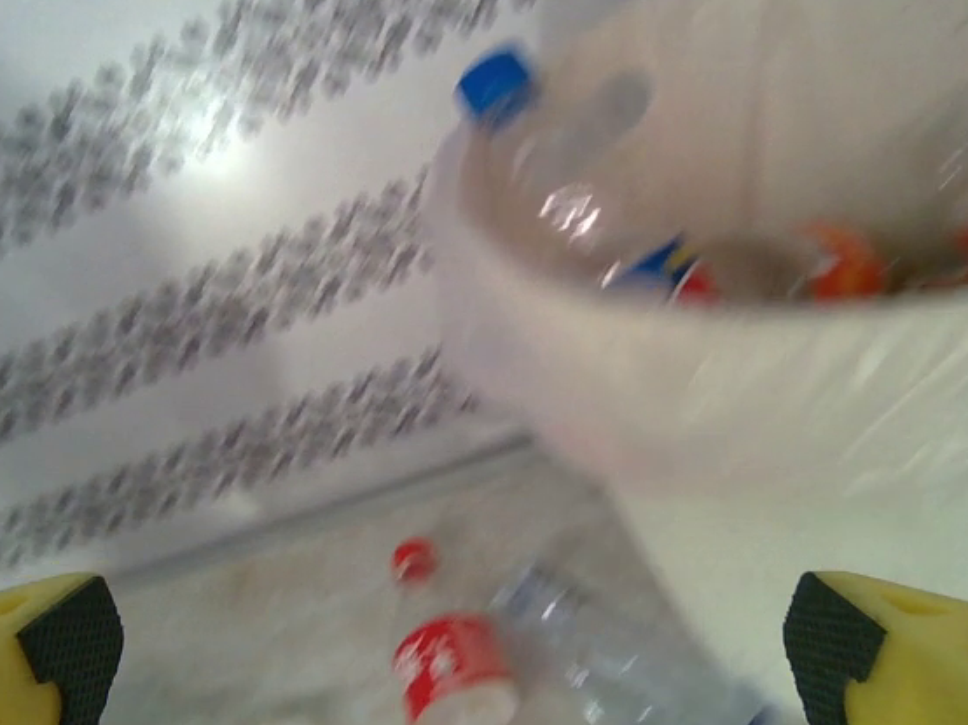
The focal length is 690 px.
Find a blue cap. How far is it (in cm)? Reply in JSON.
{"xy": [495, 88], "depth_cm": 25.9}
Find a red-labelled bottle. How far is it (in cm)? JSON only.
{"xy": [448, 662], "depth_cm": 37.6}
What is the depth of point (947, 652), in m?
0.068
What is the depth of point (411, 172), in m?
0.443
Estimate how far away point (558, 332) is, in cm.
18.1
